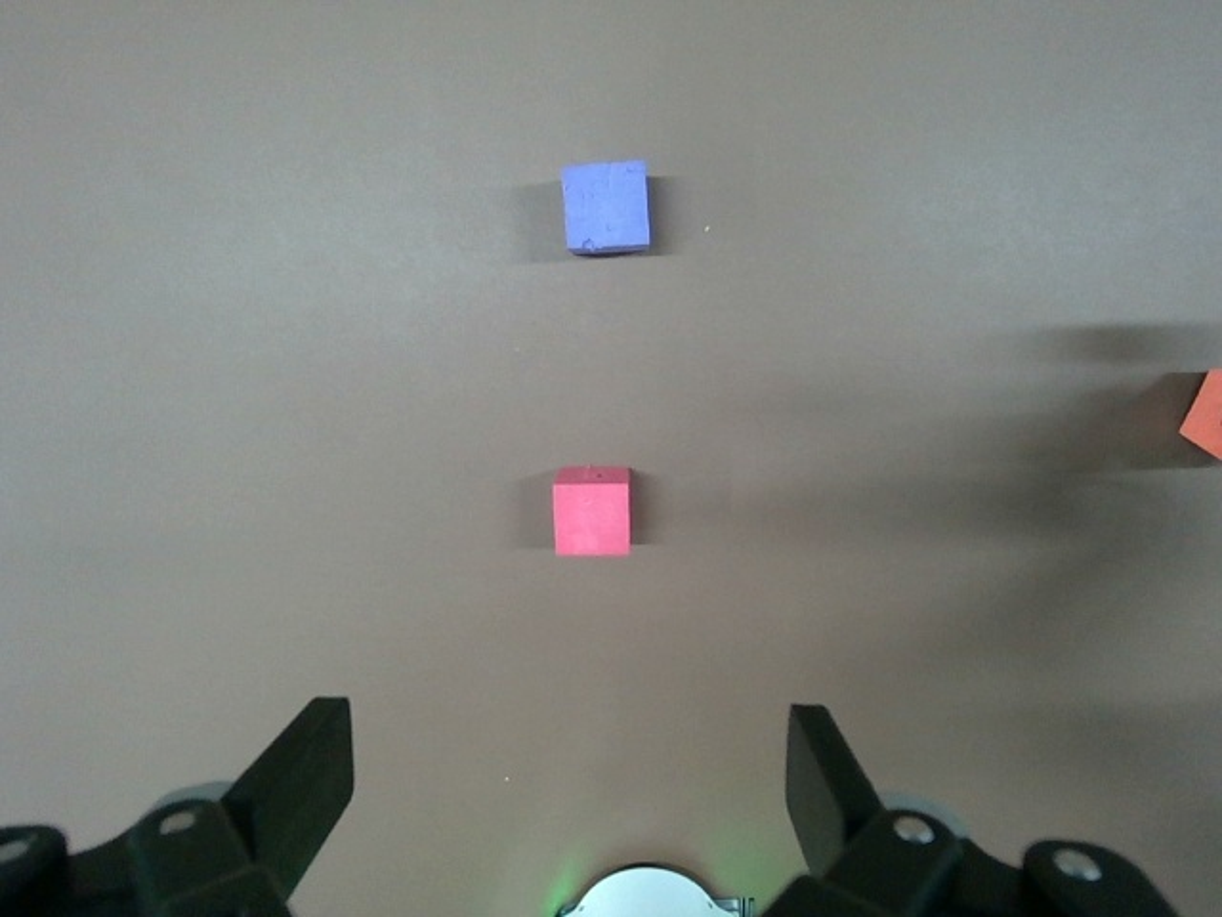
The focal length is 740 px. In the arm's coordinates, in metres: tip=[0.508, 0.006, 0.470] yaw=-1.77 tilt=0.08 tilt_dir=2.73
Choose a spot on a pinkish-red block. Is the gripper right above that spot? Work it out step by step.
Pinkish-red block: at (592, 514)
Where the gripper would land: (615, 444)
Gap right in the picture ≈ -0.017 m
Gap up in the picture ≈ -0.048 m
Picture right, in the arm's axes = (cos(yaw), sin(yaw)) = (cos(-1.77), sin(-1.77)) = (-0.198, -0.980)
Picture up, in the arm's axes = (-sin(yaw), cos(yaw)) = (0.980, -0.198)
Move = gap right × picture right + gap up × picture up = -0.017 × (-0.198, -0.980) + (-0.048) × (0.980, -0.198) = (-0.044, 0.026) m
Target = tip + move = (0.508, 0.006) + (-0.044, 0.026) = (0.464, 0.032) m
Distance to move = √((-0.044)² + 0.026²) = 0.051 m
Lined up (within 0.02 m)? 0.051 ≥ 0.02, so no
